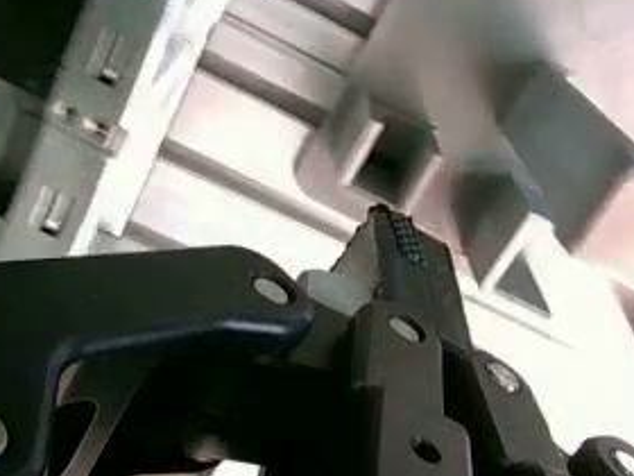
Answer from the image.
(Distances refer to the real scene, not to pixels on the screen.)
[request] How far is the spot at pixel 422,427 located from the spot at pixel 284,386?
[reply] 2.2 cm
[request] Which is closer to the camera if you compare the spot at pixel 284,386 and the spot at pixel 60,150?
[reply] the spot at pixel 284,386
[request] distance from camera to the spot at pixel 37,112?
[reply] 20.8 cm
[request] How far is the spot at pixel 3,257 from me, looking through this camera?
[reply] 21.1 cm
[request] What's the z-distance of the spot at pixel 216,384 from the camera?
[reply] 11.3 cm
